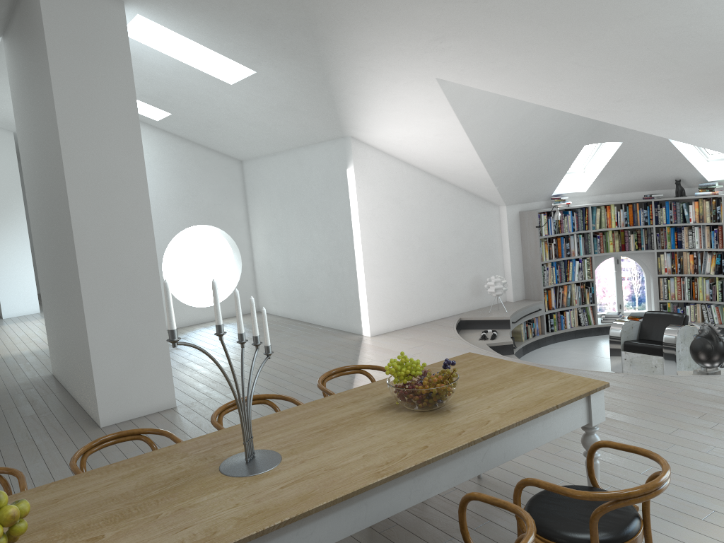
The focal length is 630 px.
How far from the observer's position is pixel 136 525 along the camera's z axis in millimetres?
2228

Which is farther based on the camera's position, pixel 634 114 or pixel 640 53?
pixel 634 114

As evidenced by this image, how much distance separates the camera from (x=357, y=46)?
549cm

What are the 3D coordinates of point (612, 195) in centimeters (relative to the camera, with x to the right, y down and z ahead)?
(396, -90, 989)

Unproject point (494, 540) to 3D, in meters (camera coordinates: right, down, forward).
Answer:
(0.70, 1.52, 3.32)

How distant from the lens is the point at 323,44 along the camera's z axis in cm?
562

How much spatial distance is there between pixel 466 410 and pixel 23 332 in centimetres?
1043

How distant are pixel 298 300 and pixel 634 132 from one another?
538 cm

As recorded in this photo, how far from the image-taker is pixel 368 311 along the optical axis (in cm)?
820

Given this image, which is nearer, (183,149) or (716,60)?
(716,60)

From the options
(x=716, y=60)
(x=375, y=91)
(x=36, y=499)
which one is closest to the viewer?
(x=36, y=499)

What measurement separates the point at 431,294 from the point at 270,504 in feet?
21.9

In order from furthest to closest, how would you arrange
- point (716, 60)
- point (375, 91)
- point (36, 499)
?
point (375, 91) → point (716, 60) → point (36, 499)

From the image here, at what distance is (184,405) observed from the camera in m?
6.11

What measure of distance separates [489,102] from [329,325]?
4.05 meters

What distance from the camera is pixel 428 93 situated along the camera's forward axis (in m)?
6.11

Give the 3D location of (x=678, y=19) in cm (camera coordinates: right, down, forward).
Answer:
(204, -150, 404)

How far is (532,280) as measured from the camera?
9564 mm

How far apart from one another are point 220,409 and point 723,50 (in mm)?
4042

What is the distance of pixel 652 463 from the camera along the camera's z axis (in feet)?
13.1

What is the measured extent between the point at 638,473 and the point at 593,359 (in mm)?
4942

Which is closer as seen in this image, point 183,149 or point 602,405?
point 602,405

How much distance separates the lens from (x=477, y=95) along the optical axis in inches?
248
